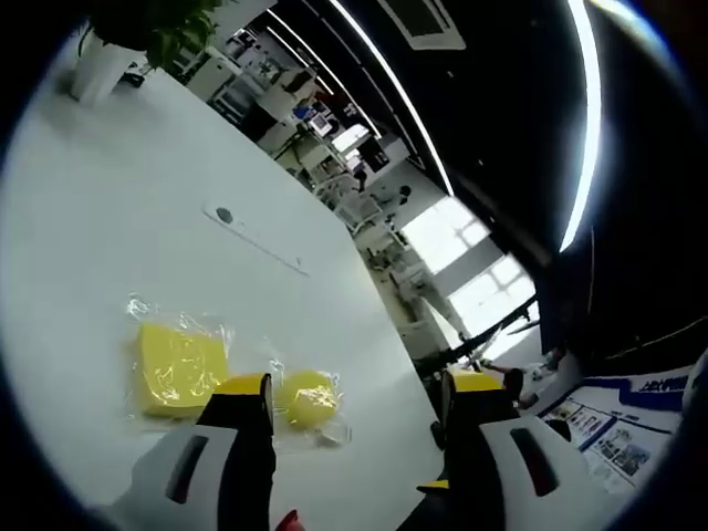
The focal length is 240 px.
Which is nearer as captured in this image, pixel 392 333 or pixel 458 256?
pixel 392 333

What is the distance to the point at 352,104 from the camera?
281.9 cm

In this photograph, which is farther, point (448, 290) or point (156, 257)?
point (448, 290)

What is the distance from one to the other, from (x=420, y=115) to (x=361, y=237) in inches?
107.84

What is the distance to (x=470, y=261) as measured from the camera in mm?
4783

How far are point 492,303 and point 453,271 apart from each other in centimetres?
115.4

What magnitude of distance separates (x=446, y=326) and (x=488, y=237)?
3209 millimetres

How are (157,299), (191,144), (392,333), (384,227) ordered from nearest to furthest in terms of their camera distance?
(157,299), (191,144), (392,333), (384,227)

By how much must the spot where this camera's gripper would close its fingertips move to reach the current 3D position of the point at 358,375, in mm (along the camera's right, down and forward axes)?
(4, 179, 331)

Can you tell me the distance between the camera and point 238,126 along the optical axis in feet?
7.00

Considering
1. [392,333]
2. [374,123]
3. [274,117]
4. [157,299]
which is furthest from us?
[374,123]

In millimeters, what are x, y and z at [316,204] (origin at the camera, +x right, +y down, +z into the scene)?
(-192, -290, 1057)

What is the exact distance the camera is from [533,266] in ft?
12.45

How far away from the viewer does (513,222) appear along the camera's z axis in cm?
376.6

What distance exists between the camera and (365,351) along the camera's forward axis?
0.56 meters

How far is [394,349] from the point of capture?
2.389 feet

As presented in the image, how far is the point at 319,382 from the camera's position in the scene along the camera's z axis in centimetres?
28.6

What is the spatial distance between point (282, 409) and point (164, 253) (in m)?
0.25

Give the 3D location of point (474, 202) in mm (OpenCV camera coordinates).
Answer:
(2772, -1515, 4988)

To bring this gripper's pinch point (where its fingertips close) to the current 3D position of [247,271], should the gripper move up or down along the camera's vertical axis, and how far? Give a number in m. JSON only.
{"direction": "up", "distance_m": 0.041}

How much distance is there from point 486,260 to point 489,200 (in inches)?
51.66

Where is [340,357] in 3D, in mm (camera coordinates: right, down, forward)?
(-36, 183, 445)

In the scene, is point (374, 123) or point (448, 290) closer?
point (448, 290)

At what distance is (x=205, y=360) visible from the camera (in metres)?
0.17

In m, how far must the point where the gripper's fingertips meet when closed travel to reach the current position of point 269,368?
0.22

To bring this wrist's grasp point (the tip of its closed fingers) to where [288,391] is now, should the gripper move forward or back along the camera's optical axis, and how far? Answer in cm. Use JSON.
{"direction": "forward", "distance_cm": 12.2}

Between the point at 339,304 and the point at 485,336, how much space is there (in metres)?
0.68
